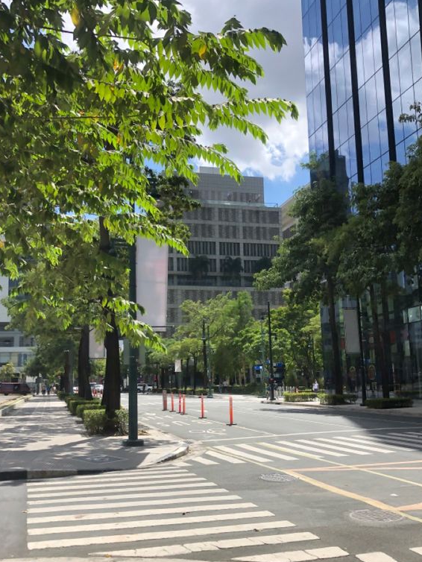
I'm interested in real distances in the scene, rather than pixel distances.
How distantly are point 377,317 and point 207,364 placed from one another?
41.9 metres

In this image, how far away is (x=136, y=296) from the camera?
16677mm

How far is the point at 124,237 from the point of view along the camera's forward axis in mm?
6856

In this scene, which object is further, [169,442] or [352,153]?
[352,153]

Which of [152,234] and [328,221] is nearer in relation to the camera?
[152,234]

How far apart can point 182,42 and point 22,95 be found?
68.3 inches

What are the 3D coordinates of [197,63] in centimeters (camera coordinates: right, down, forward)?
(-10, -163, 445)

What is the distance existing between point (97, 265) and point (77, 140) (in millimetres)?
1175

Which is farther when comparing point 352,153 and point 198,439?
point 352,153

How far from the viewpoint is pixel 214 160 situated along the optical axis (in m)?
5.61

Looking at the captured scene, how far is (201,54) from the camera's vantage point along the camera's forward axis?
14.0ft

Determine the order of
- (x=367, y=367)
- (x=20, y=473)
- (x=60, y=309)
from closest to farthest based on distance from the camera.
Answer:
(x=60, y=309) → (x=20, y=473) → (x=367, y=367)

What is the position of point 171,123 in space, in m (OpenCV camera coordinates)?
(-0.33, -1.30, 4.87)

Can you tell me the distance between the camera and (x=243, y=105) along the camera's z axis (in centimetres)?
490

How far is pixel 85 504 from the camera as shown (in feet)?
29.4

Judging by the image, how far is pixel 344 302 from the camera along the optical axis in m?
44.6

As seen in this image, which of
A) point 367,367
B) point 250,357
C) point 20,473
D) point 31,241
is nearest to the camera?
point 31,241

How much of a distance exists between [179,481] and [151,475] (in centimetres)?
101

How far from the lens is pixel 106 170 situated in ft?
17.8

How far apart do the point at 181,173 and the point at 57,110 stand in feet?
4.38

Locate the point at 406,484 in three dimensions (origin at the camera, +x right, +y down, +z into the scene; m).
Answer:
(3.34, 3.47, 9.80)

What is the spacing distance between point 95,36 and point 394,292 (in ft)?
104

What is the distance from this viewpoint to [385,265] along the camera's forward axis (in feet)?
91.6
